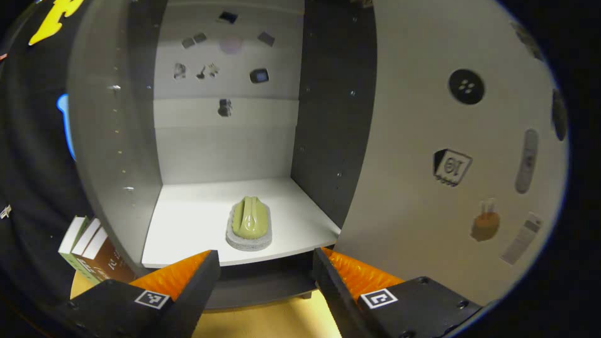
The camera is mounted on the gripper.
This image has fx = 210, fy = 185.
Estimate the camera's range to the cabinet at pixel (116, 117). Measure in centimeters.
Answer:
about 17.5 cm
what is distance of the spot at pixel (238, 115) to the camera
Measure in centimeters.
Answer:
about 45.4 cm
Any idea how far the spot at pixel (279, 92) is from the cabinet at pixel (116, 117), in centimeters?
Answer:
about 38.7 cm
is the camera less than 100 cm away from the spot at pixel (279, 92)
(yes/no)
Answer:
yes
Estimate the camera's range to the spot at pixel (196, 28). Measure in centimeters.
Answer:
about 30.9 cm
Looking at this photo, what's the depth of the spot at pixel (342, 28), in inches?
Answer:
about 11.1 in
